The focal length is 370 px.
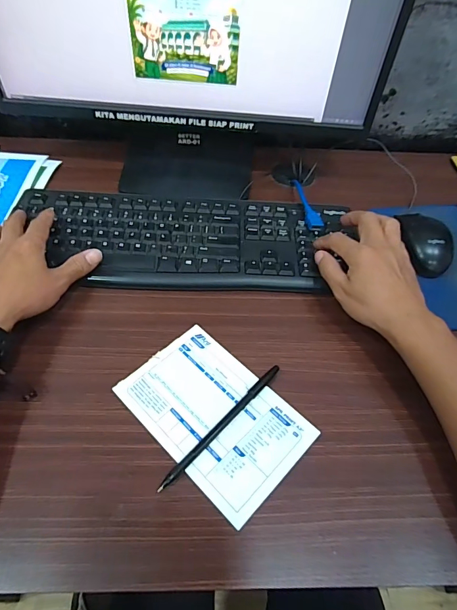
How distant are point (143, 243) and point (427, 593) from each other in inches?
42.13

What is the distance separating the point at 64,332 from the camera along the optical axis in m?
0.388

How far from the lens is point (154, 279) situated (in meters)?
0.427

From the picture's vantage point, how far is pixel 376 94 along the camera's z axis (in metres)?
0.476

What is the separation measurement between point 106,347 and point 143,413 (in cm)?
8.5

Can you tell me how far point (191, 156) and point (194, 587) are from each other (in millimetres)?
528

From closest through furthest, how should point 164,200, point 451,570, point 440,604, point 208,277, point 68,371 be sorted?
point 451,570 < point 68,371 < point 208,277 < point 164,200 < point 440,604

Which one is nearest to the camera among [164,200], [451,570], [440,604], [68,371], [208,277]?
[451,570]

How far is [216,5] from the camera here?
416mm

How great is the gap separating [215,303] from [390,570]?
0.916ft

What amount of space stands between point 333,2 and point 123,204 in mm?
329

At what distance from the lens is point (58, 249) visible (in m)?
0.435

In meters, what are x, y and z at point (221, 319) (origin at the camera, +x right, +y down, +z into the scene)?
(-0.008, 0.016, 0.405)

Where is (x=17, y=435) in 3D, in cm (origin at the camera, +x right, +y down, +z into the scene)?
(-18.2, 11.2, 32.1)

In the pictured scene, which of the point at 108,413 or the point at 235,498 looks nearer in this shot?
the point at 235,498

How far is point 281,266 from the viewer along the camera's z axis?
43.8 cm

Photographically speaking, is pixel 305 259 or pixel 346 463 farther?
pixel 305 259

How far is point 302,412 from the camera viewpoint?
0.345 metres

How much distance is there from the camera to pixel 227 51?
44.8cm

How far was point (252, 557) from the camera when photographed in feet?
0.902

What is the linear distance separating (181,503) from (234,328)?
174 mm

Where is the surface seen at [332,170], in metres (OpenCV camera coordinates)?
(0.168, -0.217, 0.609)
